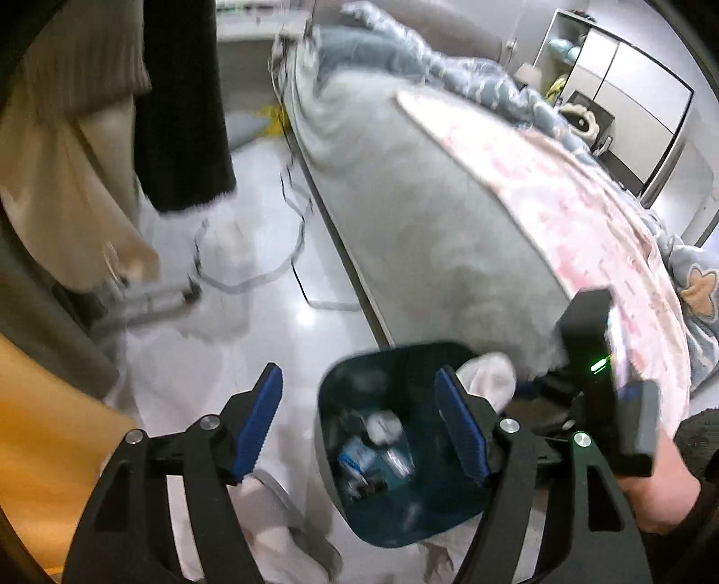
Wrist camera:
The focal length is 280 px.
Depth order question: does point column 229, row 231 come after point column 173, row 422 going away from the camera? (Y/N)
Y
Depth order question: does point column 230, row 328 come after point column 483, row 279 going away from the camera? (Y/N)
Y
Depth order question: does point column 181, row 139 come after point column 348, row 157 going away from the camera? (Y/N)
N
Camera distance of point column 177, row 490? (in cm) Just the number.
34.9
Based on this photo, what's the distance between point column 173, row 422 and point column 348, row 157? (in cm) Just the number.
69.8
Not the pixel distance, the real one: how far is point column 181, row 139 from point column 483, row 279? (in cm) Just the number.
44.6
